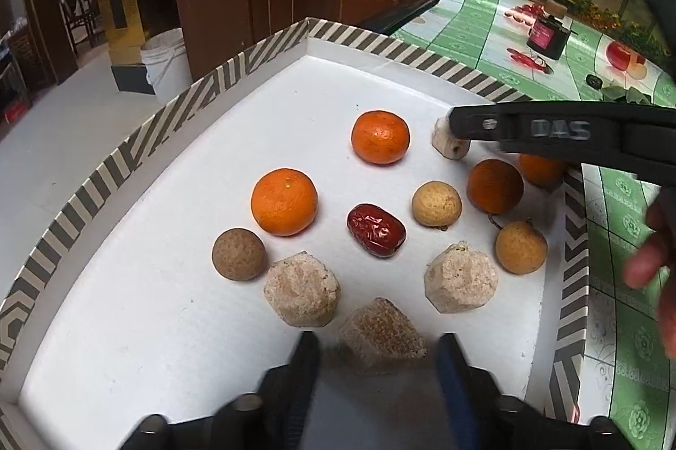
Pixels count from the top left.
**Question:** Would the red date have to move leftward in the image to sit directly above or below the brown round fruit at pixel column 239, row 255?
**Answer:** Yes.

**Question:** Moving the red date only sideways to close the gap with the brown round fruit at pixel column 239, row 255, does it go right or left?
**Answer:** Left.

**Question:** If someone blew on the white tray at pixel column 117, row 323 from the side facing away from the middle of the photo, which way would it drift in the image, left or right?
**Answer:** Right.

